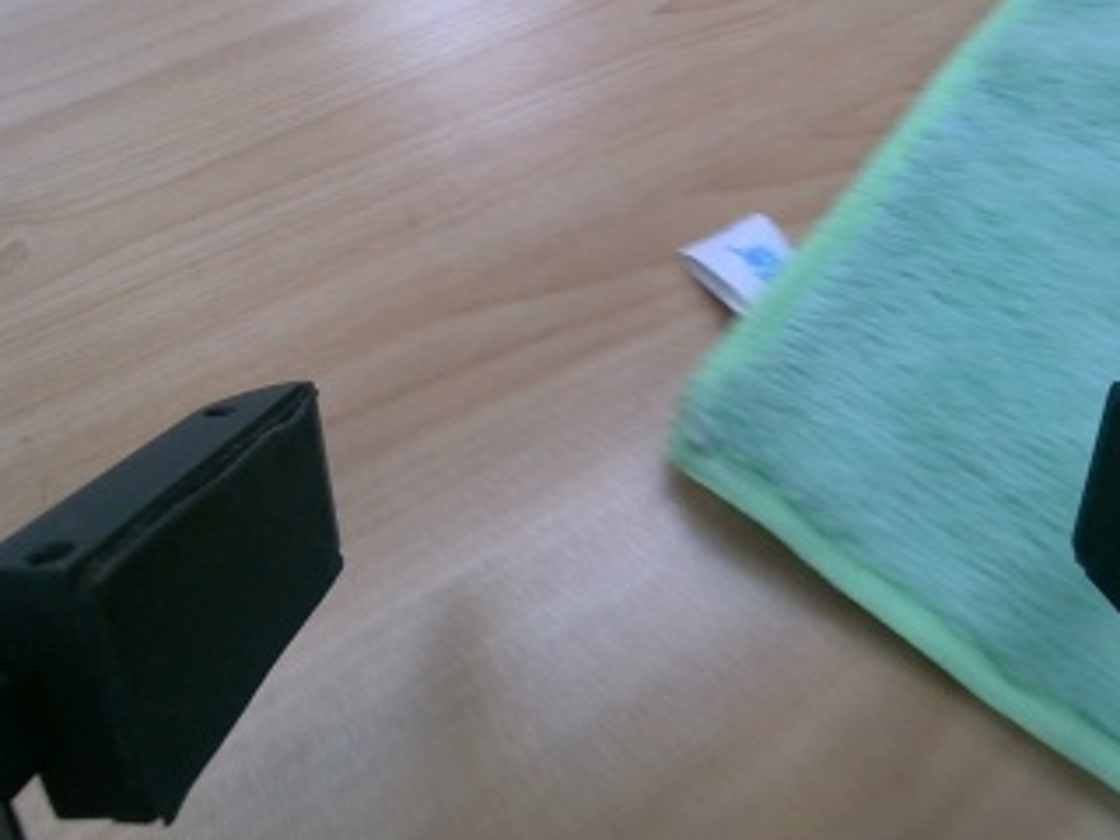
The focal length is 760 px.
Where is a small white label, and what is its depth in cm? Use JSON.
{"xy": [740, 260], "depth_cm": 15.7}
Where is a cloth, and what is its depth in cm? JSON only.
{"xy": [1107, 264], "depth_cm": 15.7}
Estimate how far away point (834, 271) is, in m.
0.156
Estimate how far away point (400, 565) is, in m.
0.130
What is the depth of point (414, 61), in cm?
18.3
